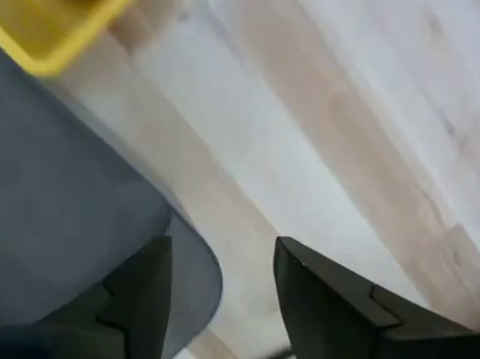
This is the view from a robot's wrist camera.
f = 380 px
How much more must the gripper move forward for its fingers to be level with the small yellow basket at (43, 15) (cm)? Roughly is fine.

roughly 9 cm

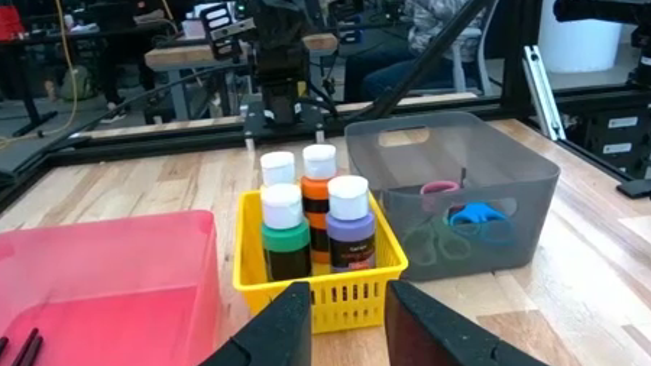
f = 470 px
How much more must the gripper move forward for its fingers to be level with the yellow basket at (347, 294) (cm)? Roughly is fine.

roughly 18 cm

